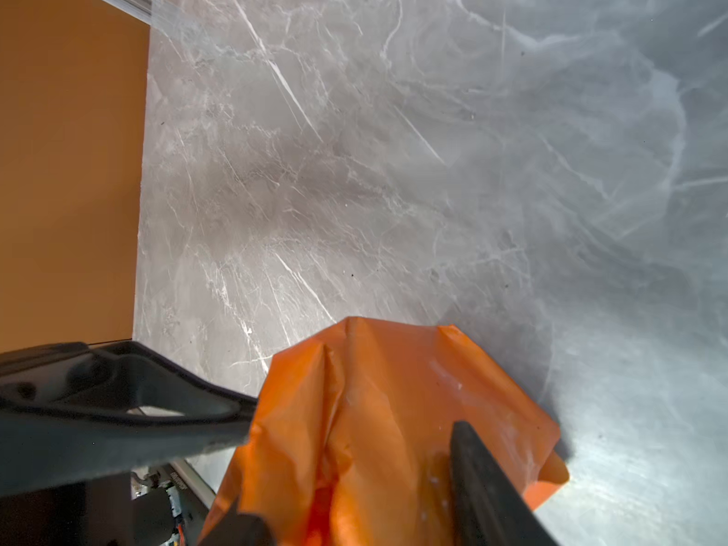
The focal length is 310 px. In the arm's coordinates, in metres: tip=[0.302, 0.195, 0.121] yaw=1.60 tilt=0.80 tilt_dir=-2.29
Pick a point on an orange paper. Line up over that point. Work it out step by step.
Orange paper: at (339, 470)
Going straight down, the gripper lands at: (380, 439)
Offset right in the picture: about 0.006 m (measured parallel to the ground, though from here the point appears left of the landing spot)
Offset up in the picture: about 0.004 m
Picture right, in the arm's axes = (cos(yaw), sin(yaw)) = (cos(1.60), sin(1.60)) = (-0.029, 1.000)
Picture up, in the arm's axes = (-sin(yaw), cos(yaw)) = (-1.000, -0.029)
Move = offset right * picture right + offset up * picture up = 0.006 * (-0.029, 1.000) + 0.004 * (-1.000, -0.029) = (-0.004, 0.006) m
Goal = tip + move = (0.302, 0.195) + (-0.004, 0.006) = (0.298, 0.201) m
Distance to move = sqrt((-0.004)^2 + 0.006^2) = 0.007 m
Lined up to begin with (within 0.02 m)? 0.007 < 0.02, so yes
